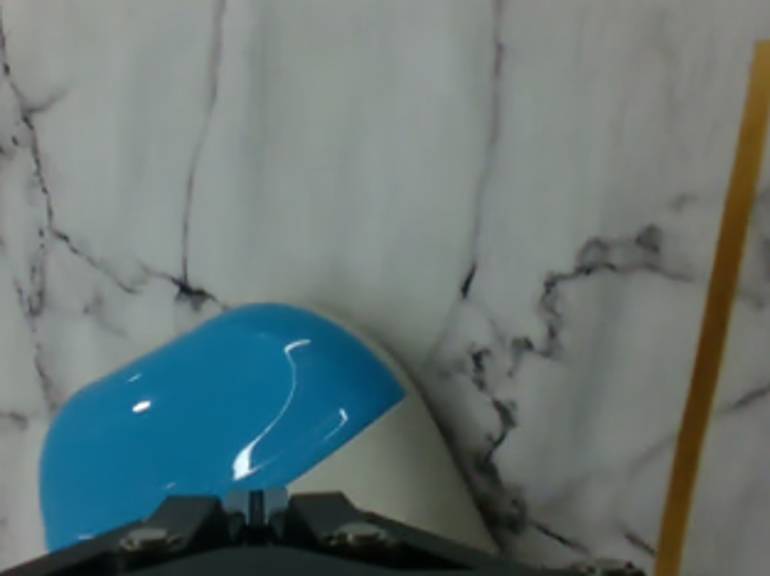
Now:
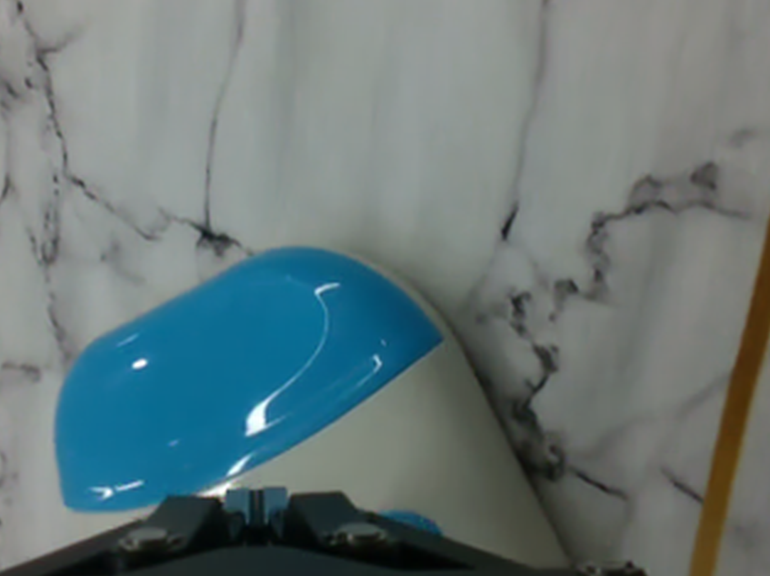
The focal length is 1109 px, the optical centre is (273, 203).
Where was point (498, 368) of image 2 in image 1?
[460, 421]
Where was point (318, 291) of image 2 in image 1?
[288, 348]
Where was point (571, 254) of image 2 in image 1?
[527, 313]
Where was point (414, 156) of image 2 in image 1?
[378, 216]
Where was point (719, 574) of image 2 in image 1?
out of view
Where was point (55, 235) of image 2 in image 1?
[41, 287]
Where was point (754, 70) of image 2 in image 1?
[692, 139]
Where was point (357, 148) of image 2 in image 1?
[325, 208]
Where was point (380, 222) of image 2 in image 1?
[347, 279]
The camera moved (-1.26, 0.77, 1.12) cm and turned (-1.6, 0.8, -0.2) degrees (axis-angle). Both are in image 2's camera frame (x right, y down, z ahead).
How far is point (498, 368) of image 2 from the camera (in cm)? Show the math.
Same point in image 1: (460, 421)
Lens distortion: small
With the camera's turn undone = (460, 421) rotated by (1.6, -0.8, 0.2) degrees = (443, 389)
Shift in x = 443 − 498 = -55 px
Pixels from centre = 443 − 273 = 170 px
Depth = (focal length × move right − pixels from centre × move ahead) / shift = (1109 × (-1.26) − 170 × 1.12) / (-55) = (-1397.34 − 190.4) / (-55) = -1587.74 / (-55) = 28.9 cm
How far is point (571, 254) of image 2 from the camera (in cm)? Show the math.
Same point in image 1: (527, 313)
Lens distortion: small
With the camera's turn undone = (527, 313) rotated by (1.6, -0.8, 0.2) degrees = (510, 282)
Shift in x = 510 − 571 = -61 px
Pixels from centre = 510 − 273 = 237 px
Depth = (focal length × move right − pixels from centre × move ahead) / shift = (1109 × (-1.26) − 237 × 1.12) / (-61) = (-1397.34 − 265.44) / (-61) = -1662.78 / (-61) = 27.3 cm
